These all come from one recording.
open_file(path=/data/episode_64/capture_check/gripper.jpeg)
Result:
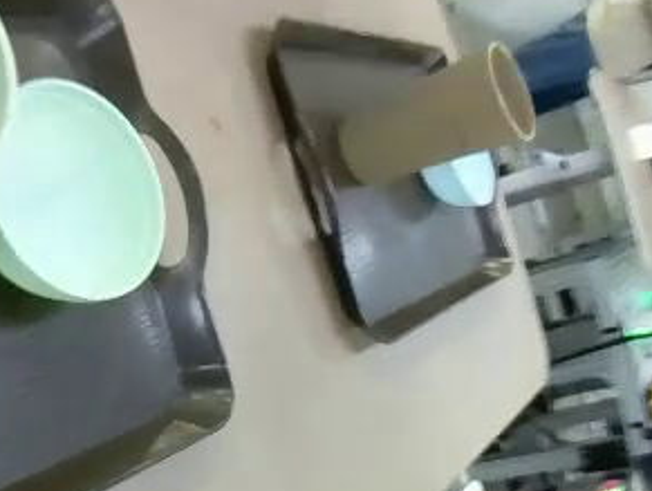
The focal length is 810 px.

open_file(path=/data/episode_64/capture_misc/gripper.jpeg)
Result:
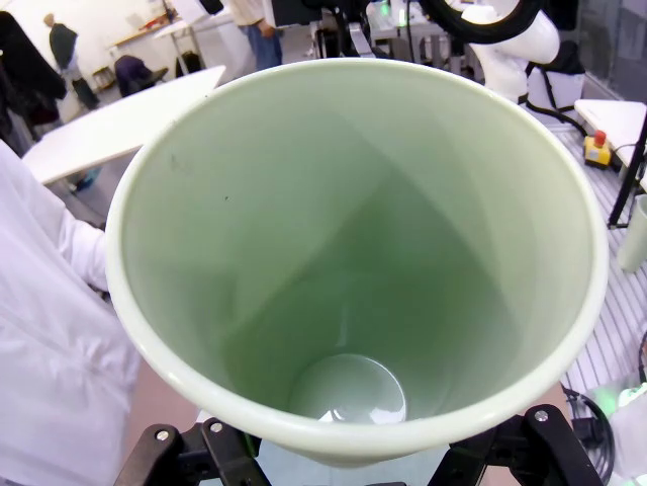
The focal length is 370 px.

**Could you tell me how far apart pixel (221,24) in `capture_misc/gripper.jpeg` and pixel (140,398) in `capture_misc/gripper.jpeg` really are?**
3.843m

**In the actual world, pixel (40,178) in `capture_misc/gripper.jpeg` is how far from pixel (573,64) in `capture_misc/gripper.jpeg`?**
2.947m

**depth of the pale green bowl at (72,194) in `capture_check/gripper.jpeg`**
0.419m

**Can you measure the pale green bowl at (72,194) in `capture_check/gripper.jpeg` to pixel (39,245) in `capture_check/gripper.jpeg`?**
0.035m

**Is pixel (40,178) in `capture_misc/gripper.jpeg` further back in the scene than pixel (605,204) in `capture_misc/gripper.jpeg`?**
yes

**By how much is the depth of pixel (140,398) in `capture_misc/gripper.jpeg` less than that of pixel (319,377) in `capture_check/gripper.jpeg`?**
0.143m

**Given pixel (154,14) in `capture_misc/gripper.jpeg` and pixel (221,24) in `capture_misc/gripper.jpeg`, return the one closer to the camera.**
pixel (221,24) in `capture_misc/gripper.jpeg`

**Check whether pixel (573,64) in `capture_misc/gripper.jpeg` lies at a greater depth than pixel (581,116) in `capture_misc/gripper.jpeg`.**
yes

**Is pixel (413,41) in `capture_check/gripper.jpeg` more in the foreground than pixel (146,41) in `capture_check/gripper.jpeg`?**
no

